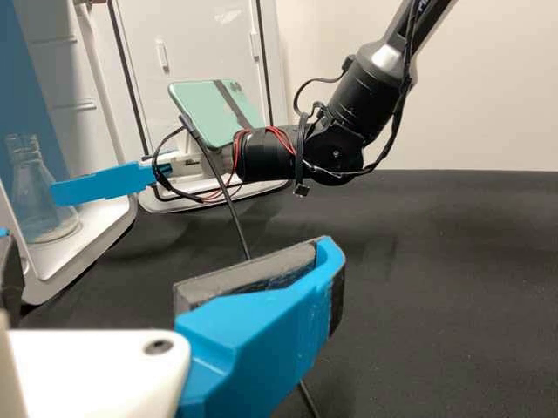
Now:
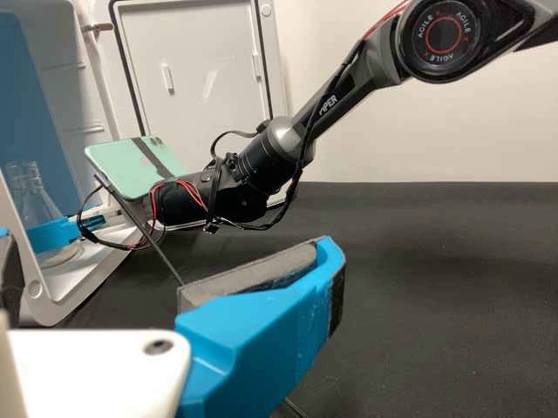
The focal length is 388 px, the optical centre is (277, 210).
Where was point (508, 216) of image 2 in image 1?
[506, 204]
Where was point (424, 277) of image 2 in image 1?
[419, 262]
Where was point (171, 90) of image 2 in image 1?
[165, 67]
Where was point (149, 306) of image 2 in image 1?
[139, 287]
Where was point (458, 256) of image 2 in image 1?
[454, 242]
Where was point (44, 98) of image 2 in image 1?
[35, 73]
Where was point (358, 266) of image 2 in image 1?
[353, 250]
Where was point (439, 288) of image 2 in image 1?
[435, 273]
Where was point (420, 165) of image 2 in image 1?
[419, 153]
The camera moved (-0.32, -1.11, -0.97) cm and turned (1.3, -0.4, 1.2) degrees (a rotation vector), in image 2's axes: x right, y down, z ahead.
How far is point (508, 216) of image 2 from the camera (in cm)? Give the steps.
In image 1: (506, 204)
Lens distortion: small
With the camera's turn undone = (506, 204) rotated by (-1.3, 0.4, -1.2) degrees = (510, 208)
Parallax in y = 208 - 216 = -8 px, too small to triangulate
Estimated depth ≈ 56.9 cm
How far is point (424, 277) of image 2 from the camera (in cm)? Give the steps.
In image 1: (419, 262)
Lens distortion: small
With the camera's turn undone = (419, 262) rotated by (-1.3, 0.4, -1.2) degrees = (424, 268)
Parallax in y = 268 - 277 = -9 px, too small to triangulate
Estimated depth ≈ 45.1 cm
